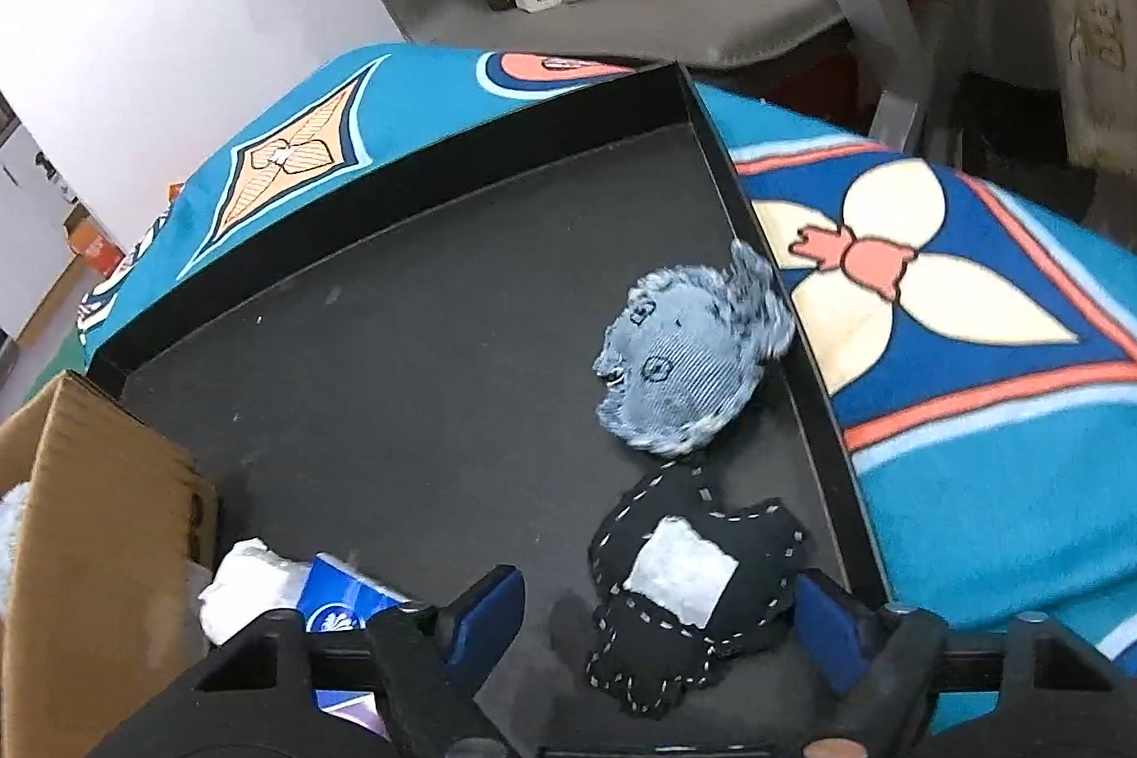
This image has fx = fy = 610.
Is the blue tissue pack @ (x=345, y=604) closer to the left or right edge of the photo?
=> left
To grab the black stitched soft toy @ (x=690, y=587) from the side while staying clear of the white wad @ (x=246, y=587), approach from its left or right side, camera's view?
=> right
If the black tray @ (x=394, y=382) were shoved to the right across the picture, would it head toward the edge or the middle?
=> the middle
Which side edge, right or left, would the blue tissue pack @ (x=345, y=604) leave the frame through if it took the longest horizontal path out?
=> right
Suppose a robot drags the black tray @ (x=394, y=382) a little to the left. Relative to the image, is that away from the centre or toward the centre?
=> away from the centre
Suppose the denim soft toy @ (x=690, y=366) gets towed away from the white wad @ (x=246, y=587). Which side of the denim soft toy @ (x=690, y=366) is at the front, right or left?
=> right
